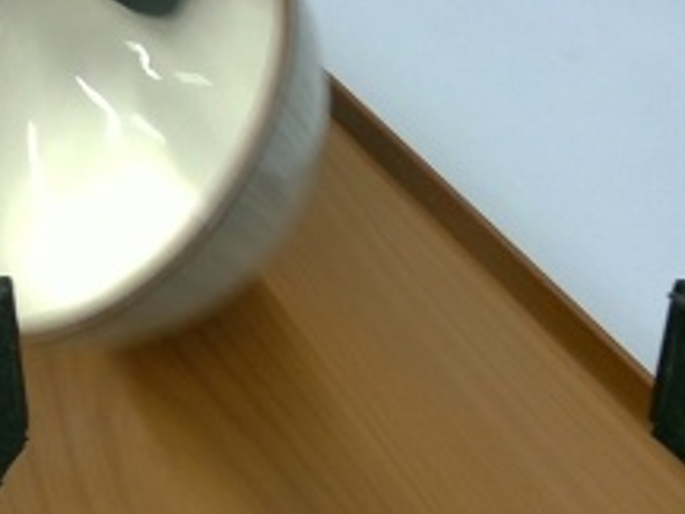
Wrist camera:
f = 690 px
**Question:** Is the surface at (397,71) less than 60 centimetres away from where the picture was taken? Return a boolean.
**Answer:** true

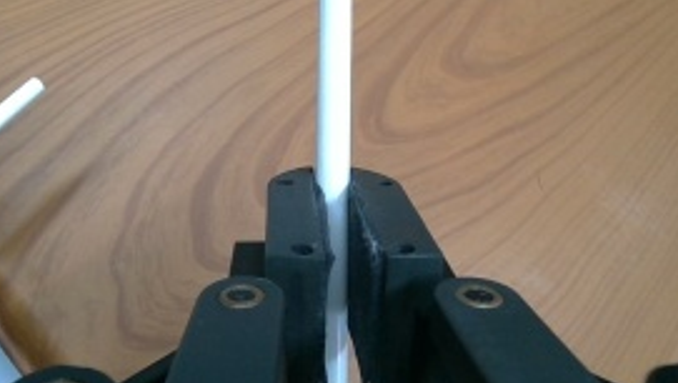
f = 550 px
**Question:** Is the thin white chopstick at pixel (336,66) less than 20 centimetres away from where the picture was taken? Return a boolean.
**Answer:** true

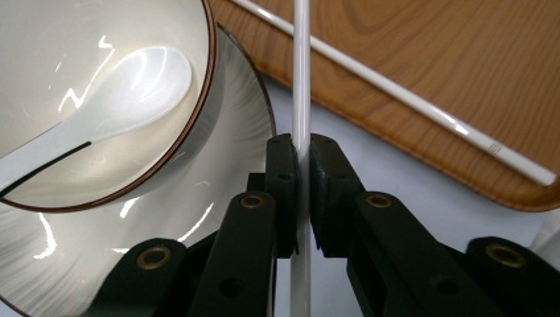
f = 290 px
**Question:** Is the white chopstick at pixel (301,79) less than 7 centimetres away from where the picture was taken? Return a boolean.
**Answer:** false

